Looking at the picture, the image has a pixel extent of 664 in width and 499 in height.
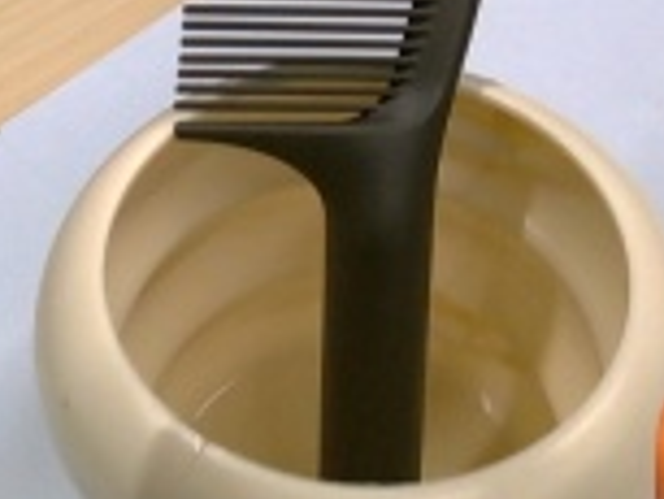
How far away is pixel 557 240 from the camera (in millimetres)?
171

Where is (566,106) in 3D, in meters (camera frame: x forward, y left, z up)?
(0.304, -0.074, 0.046)

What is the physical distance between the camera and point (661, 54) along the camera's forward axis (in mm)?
320

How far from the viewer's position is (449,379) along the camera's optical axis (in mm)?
226

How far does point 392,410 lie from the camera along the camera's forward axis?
6.32 inches

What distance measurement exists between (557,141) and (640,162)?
0.467 feet

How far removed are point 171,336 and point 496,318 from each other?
0.226 feet

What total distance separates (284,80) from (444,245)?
0.235 ft

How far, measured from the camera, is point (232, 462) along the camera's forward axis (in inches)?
4.87

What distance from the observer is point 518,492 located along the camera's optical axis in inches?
4.81

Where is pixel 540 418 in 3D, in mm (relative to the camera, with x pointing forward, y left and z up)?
(202, -43, -35)

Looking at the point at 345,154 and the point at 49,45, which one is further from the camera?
the point at 49,45

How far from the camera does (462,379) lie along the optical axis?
0.733ft

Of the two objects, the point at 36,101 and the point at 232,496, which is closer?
the point at 232,496

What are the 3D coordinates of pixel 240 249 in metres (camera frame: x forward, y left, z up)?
(0.192, 0.019, 0.000)

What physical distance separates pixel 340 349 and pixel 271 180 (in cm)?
4.0

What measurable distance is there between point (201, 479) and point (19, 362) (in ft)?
0.440

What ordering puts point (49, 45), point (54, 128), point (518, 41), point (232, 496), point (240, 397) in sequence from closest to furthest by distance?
1. point (232, 496)
2. point (240, 397)
3. point (54, 128)
4. point (518, 41)
5. point (49, 45)

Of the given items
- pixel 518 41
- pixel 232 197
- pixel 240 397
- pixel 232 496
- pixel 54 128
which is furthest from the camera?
pixel 518 41

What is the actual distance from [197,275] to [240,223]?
14 mm

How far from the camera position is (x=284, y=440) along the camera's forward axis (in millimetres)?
215

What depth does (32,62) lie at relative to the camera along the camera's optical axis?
0.343m

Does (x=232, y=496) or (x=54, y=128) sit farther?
(x=54, y=128)
